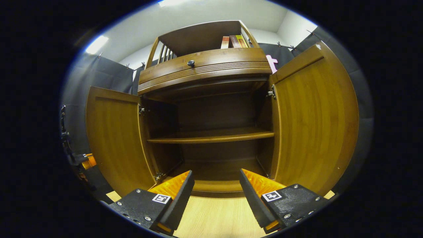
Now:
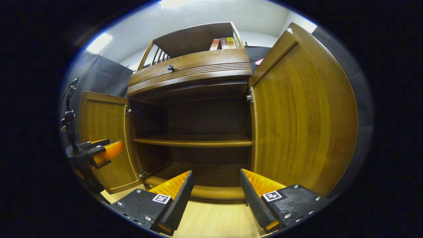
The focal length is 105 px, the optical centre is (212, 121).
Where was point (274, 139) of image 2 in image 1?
[301, 128]
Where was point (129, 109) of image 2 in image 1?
[142, 108]
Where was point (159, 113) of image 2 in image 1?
[170, 111]
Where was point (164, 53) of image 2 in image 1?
[169, 50]
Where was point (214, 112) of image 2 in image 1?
[226, 107]
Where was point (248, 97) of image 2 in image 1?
[269, 93]
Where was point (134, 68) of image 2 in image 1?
[134, 67]
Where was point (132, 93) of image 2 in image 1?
[144, 91]
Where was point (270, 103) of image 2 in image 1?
[296, 99]
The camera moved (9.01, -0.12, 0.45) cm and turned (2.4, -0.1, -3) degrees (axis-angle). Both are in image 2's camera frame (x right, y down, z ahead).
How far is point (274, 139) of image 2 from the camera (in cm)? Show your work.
Match in image 1: (301, 128)
Lens distortion: too large to triangulate
Depth ≈ 18.2 cm
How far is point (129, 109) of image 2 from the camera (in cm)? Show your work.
Match in image 1: (142, 108)
Lens distortion: too large to triangulate
Depth ≈ 40.9 cm
